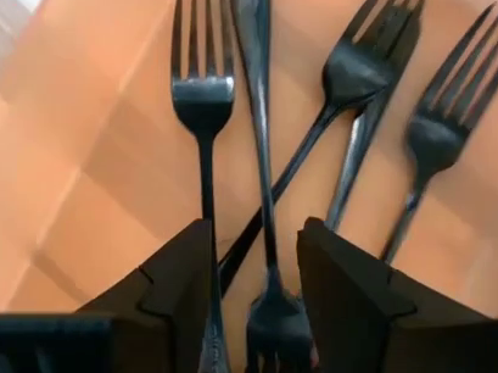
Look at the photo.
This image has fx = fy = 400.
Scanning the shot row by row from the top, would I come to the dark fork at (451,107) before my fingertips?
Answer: Yes.
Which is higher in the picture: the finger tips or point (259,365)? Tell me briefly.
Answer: The finger tips are higher in the picture.
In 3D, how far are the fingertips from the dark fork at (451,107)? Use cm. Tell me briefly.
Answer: The Euclidean distance from the gripper fingertips to the dark fork at (451,107) is 11.9 centimetres.
